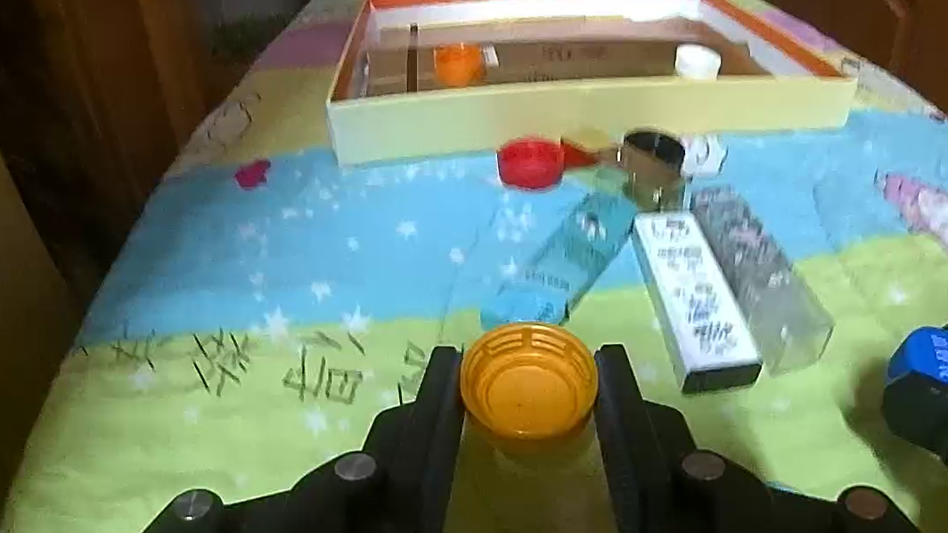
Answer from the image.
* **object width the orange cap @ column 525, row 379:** 2.8 cm
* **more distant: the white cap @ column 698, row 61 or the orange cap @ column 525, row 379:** the white cap
